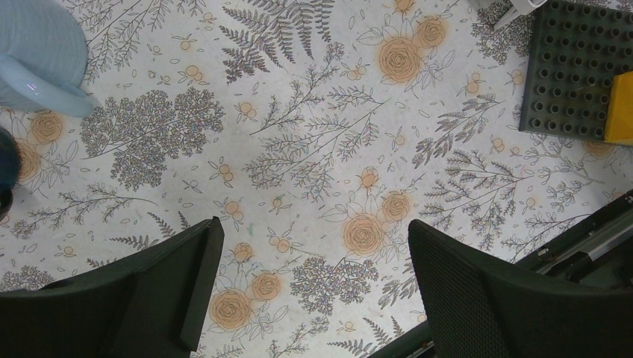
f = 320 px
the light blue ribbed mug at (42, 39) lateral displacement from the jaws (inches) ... 8.2 to the left
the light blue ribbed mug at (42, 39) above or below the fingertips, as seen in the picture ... above
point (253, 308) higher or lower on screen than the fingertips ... lower
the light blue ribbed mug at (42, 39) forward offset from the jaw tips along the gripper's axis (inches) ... 6.2
